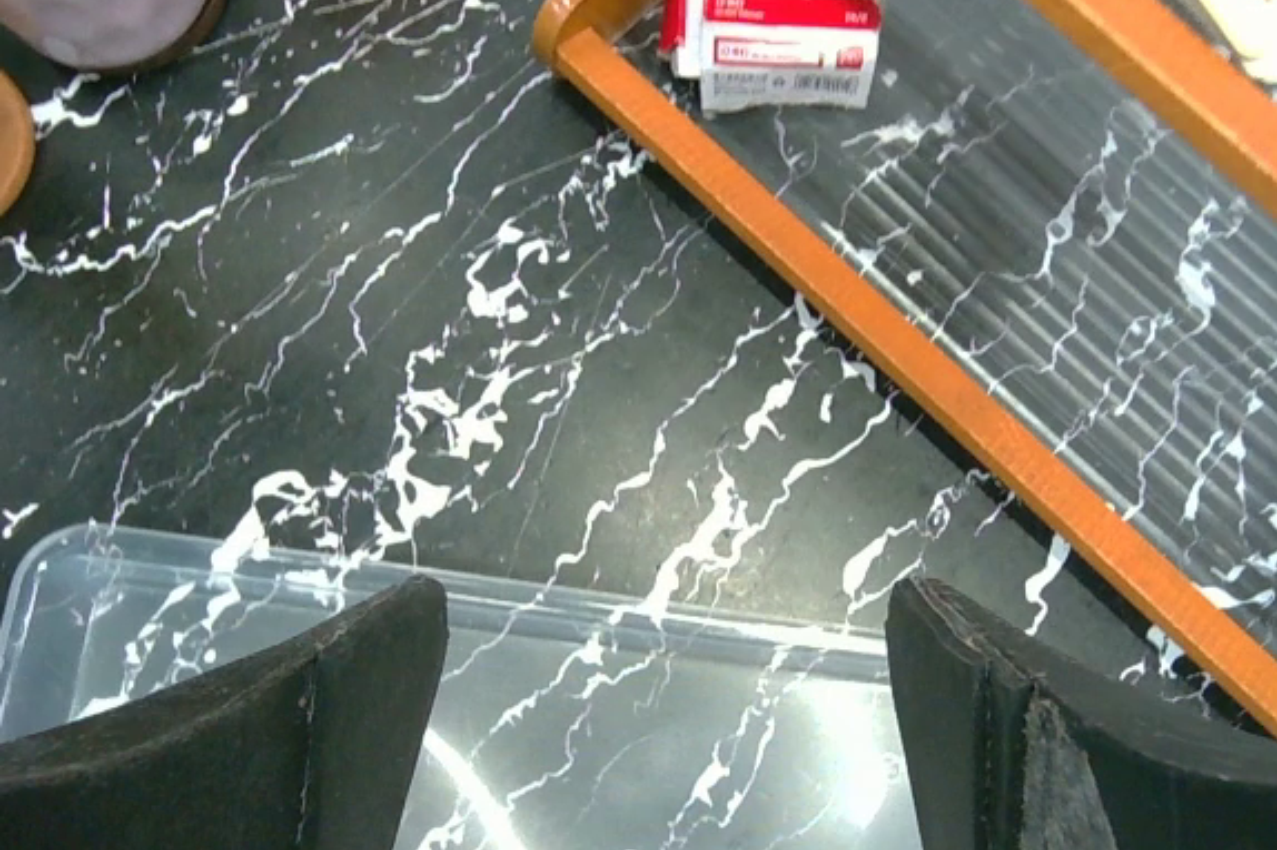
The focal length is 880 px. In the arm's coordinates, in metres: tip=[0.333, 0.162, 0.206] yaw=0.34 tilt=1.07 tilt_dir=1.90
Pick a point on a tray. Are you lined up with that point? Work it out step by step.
Tray: pixel (659, 819)
Spot straight below the gripper: (666, 633)
Offset right in the picture ≈ -0.002 m
Offset up in the picture ≈ -0.069 m
Picture right, in the arm's axes = (cos(yaw), sin(yaw)) = (cos(0.34), sin(0.34)) = (0.943, 0.333)
Picture up, in the arm's axes = (-sin(yaw), cos(yaw)) = (-0.333, 0.943)
Move = offset right × picture right + offset up × picture up = -0.002 × (0.943, 0.333) + (-0.069) × (-0.333, 0.943) = (0.021, -0.066) m
Target = tip + move = (0.333, 0.162) + (0.021, -0.066) = (0.354, 0.096) m
Distance to move = √(0.021² + (-0.066)²) = 0.069 m
Lined up (within 0.02 m)? 0.069 ≥ 0.02, so no
